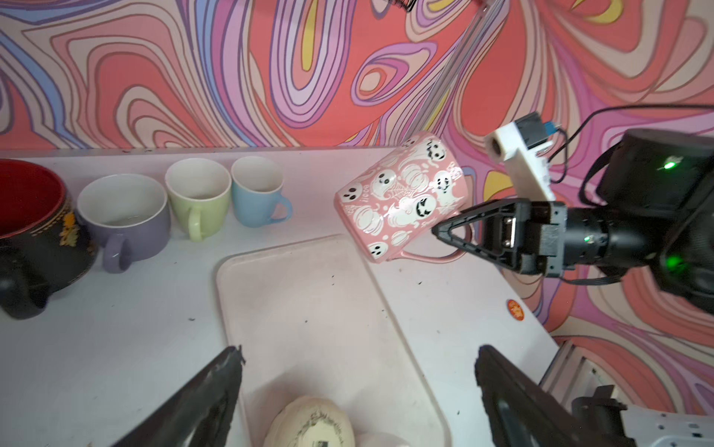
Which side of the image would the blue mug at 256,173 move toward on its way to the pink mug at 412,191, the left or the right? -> Right
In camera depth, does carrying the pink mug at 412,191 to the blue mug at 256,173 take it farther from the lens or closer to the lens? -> Farther
